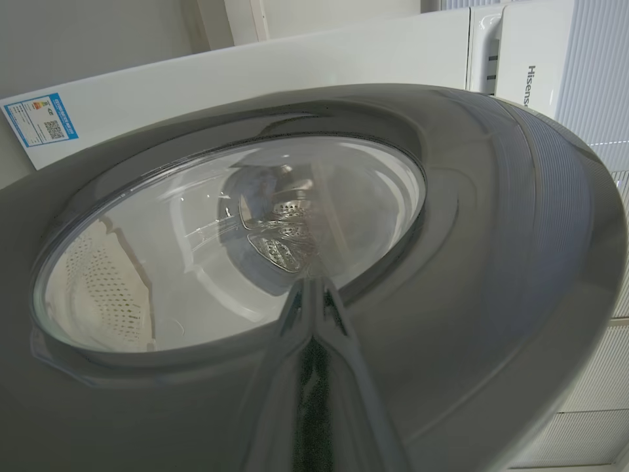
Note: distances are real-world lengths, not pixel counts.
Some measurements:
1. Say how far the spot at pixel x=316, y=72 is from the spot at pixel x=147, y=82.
23.6 cm
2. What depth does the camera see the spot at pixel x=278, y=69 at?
40.3 cm
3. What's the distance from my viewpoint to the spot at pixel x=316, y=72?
39.8 cm
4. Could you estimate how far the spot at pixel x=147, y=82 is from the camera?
43.2 cm
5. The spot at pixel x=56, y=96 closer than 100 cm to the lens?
Yes
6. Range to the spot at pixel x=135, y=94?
44.2 cm
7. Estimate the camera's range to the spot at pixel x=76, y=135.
49.1 cm
